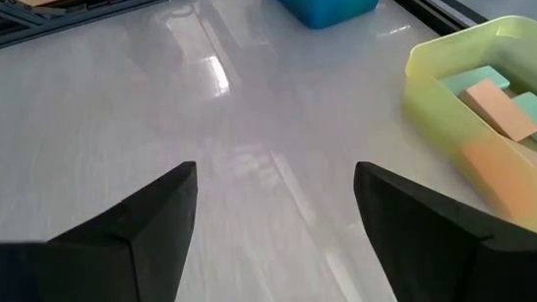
The blue block at pixel (536, 108) sits on which side of the fingers, left or right? Reply in plain English. Answer: From the hand's current position, the blue block at pixel (536, 108) is to the right.
In tool terms, how much left/right and up/down until the tool tip points at the yellow bin at pixel (510, 44)? Reply in plain English. Answer: The in-plane displacement between the gripper axis and the yellow bin at pixel (510, 44) amounts to 25.2 cm to the right and 2.0 cm up.
Does the orange brick at pixel (486, 99) sit on the left-hand side of the gripper in this picture? Answer yes or no. Answer: no
What is the projected distance from the fingertips to the yellow bin at pixel (510, 44) along the approach direction? Reply in plain English. Answer: The approach depth from the fingertips to the yellow bin at pixel (510, 44) is about 22.0 cm.
Guess how far the orange brick at pixel (486, 99) is from the lens. Reply in plain English. Answer: Seen from the camera, the orange brick at pixel (486, 99) lies at a depth of 29.0 cm.
